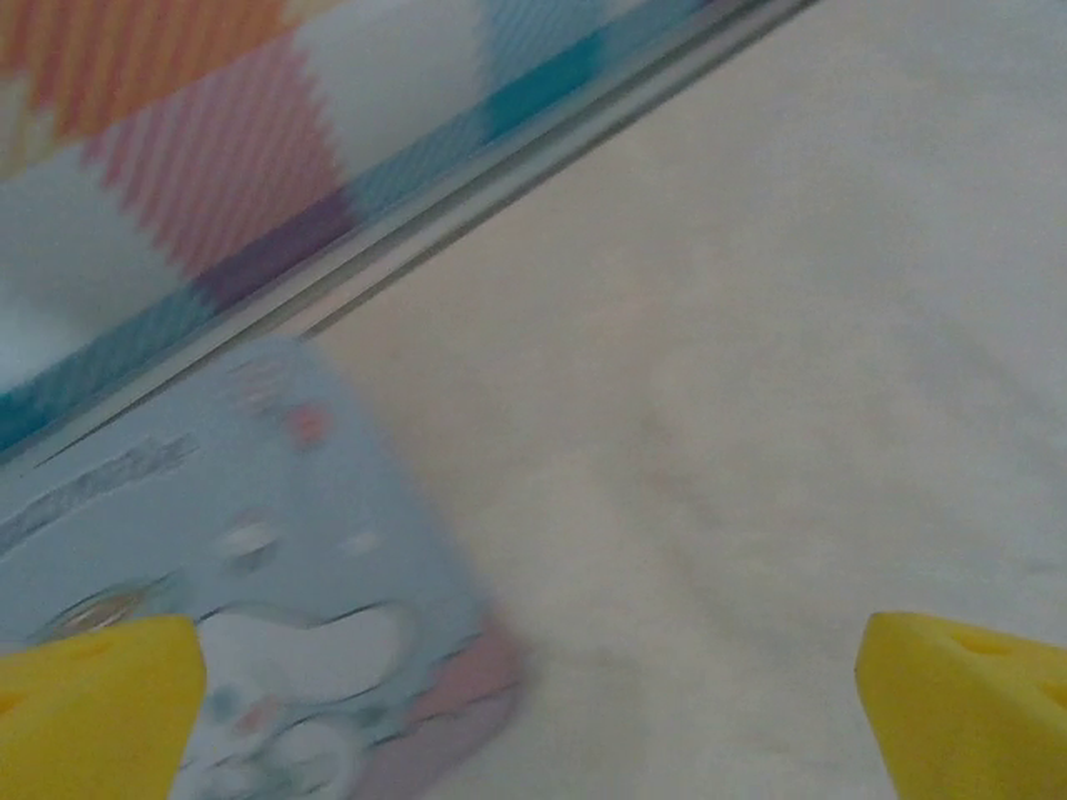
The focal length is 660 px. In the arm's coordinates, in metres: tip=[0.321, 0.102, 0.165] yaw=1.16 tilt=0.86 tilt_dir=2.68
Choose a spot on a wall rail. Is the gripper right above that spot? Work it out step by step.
Wall rail: pixel (500, 184)
Going straight down, the gripper lands at: (503, 667)
Gap right in the picture ≈ -0.003 m
Gap up in the picture ≈ 0.223 m
Picture right, in the arm's axes = (cos(yaw), sin(yaw)) = (cos(1.16), sin(1.16)) = (0.399, 0.917)
Picture up, in the arm's axes = (-sin(yaw), cos(yaw)) = (-0.917, 0.399)
Move = gap right × picture right + gap up × picture up = -0.003 × (0.399, 0.917) + 0.223 × (-0.917, 0.399) = (-0.206, 0.086) m
Target = tip + move = (0.321, 0.102) + (-0.206, 0.086) = (0.115, 0.188) m
Distance to move = √((-0.206)² + 0.086²) = 0.223 m
Lined up (within 0.02 m)? 0.223 ≥ 0.02, so no
